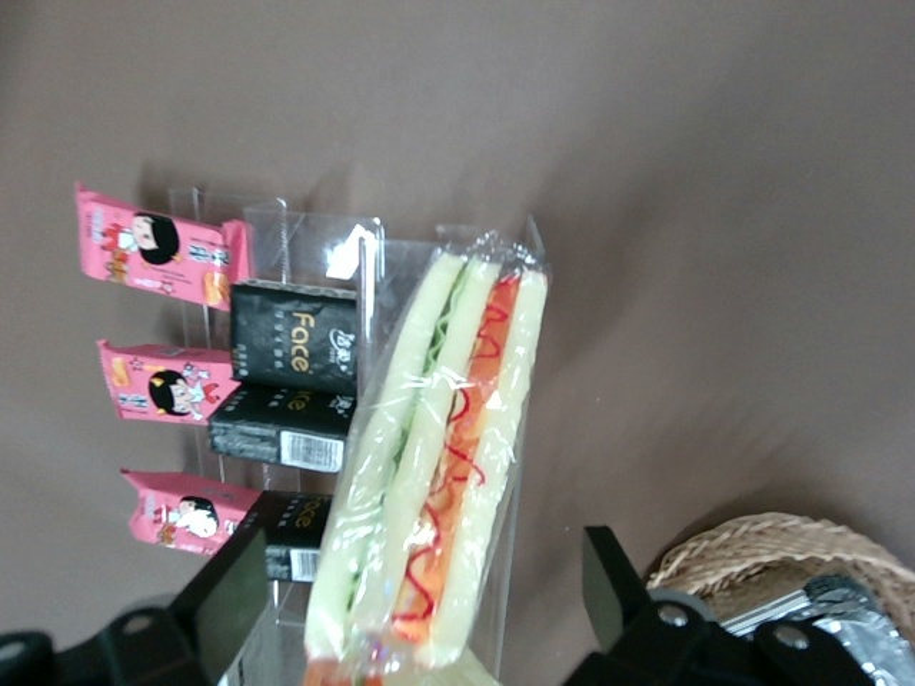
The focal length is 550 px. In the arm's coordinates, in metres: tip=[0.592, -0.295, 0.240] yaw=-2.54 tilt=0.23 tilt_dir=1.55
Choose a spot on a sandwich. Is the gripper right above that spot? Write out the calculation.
Sandwich: at (442, 472)
Where the gripper would land: (449, 468)
Offset right in the image ≈ -0.002 m
Offset up in the image ≈ -0.001 m
Image right, in the arm's axes = (cos(yaw), sin(yaw)) = (cos(-2.54), sin(-2.54)) = (-0.824, -0.566)
Image up, in the arm's axes = (-sin(yaw), cos(yaw)) = (0.566, -0.824)
Move = offset right * image right + offset up * image up = -0.002 * (-0.824, -0.566) + (-0.001) * (0.566, -0.824) = (0.001, 0.002) m
Target = tip + move = (0.592, -0.295) + (0.001, 0.002) = (0.593, -0.293) m
Length of the move = sqrt(0.001^2 + 0.002^2) = 0.002 m
Lined up (within 0.02 m)? 0.002 < 0.02, so yes
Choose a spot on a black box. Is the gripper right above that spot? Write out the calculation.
Black box: at (295, 335)
Where the gripper would land: (449, 468)
Offset right in the image ≈ -0.093 m
Offset up in the image ≈ 0.018 m
Image right, in the arm's axes = (cos(yaw), sin(yaw)) = (cos(-2.54), sin(-2.54)) = (-0.824, -0.566)
Image up, in the arm's axes = (-sin(yaw), cos(yaw)) = (0.566, -0.824)
Move = offset right * image right + offset up * image up = -0.093 * (-0.824, -0.566) + 0.018 * (0.566, -0.824) = (0.087, 0.038) m
Target = tip + move = (0.592, -0.295) + (0.087, 0.038) = (0.679, -0.257) m
Length of the move = sqrt(0.087^2 + 0.038^2) = 0.095 m
Lined up (within 0.02 m)? 0.095 >= 0.02, so no
